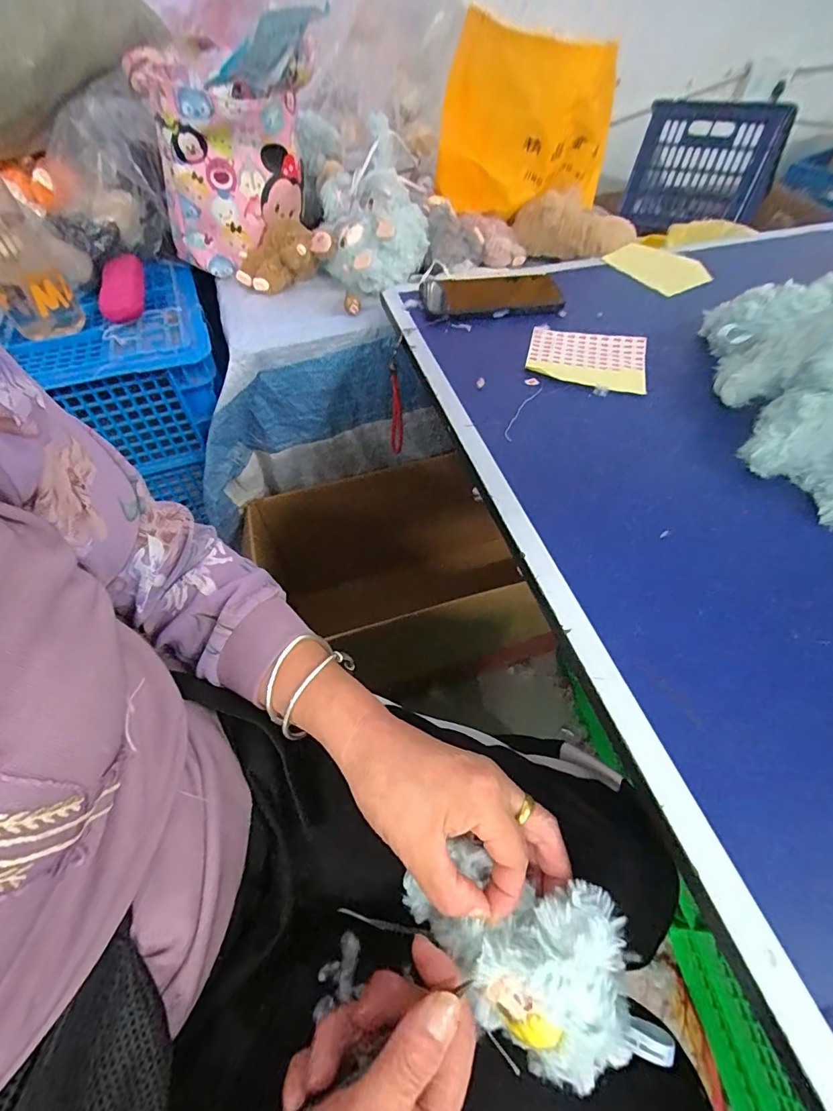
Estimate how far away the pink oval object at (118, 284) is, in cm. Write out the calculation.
Opposite edges: (122, 253), (122, 324)
Actual size ≈ 9.2 cm
Apparent size = 324 - 253 = 71 px
Focal length ≈ 450 px
Depth = focal length * actual size / apparent size = 450 * 9.2 / 71 = 58.3 cm
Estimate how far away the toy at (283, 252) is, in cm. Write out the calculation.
Opposite edges: (303, 225), (258, 293)
Actual size ≈ 11.3 cm
Apparent size = sqrt((303 - 258)^2 + (293 - 225)^2) = 82 px
Depth = focal length * actual size / apparent size = 450 * 11.3 / 82 = 62.0 cm
